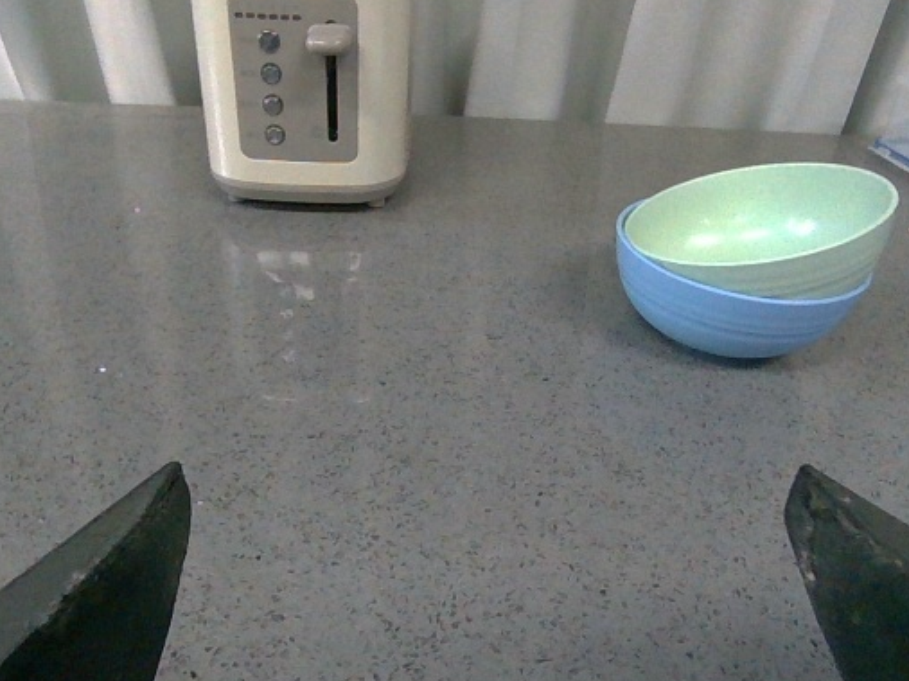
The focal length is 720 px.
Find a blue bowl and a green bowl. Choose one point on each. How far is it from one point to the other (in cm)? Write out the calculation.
Blue bowl: at (715, 320), depth ≈ 36.0 cm
Green bowl: at (784, 230), depth ≈ 43.3 cm
Offset across the image ≈ 9.2 cm
Depth offset = 43.3 - 36.0 = 7.3 cm
Distance = √(offset across the image² + depth offset²) = √(9.2² + 7.3²) = 11.7 cm
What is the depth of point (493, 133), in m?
0.742
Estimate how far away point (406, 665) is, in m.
0.238
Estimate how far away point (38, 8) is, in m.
0.745
